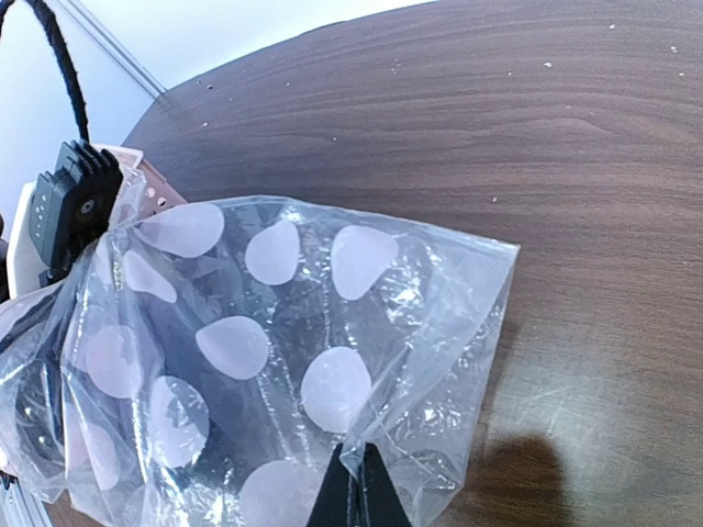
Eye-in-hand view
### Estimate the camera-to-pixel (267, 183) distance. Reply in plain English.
30.5 cm, roughly.

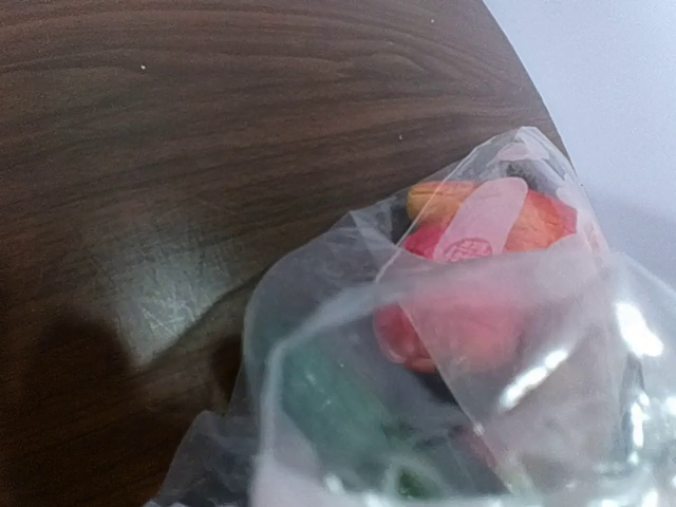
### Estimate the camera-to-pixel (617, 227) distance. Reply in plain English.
42.6 cm, roughly.

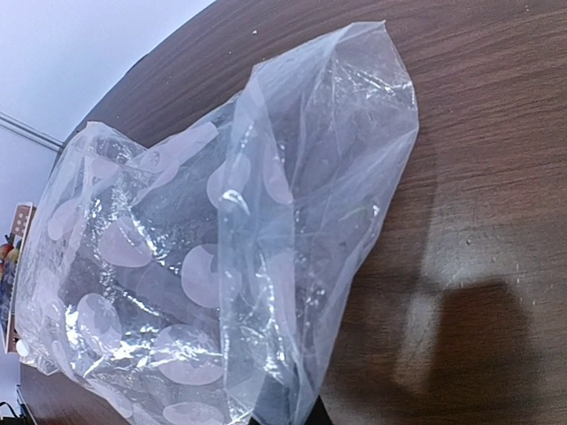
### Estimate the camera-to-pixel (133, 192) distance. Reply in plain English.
17.7 cm, roughly.

